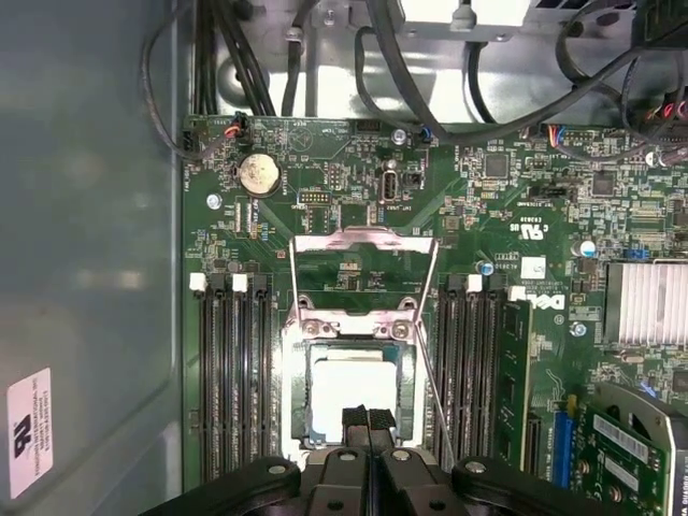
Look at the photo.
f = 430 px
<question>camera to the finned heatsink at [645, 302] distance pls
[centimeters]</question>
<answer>21.8</answer>
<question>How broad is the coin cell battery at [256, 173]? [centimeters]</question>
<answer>2.3</answer>
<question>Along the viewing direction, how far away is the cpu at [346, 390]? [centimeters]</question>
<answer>22.0</answer>
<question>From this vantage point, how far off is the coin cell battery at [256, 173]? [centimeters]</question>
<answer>21.4</answer>
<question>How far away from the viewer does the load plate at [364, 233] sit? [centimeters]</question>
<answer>22.1</answer>
